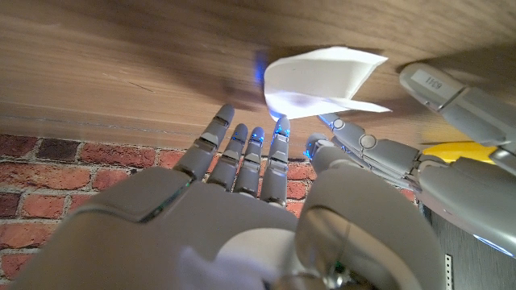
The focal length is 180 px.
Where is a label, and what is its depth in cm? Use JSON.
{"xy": [320, 83], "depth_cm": 12.7}
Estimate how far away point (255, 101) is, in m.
0.183
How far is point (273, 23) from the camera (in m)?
0.088
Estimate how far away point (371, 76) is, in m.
0.126
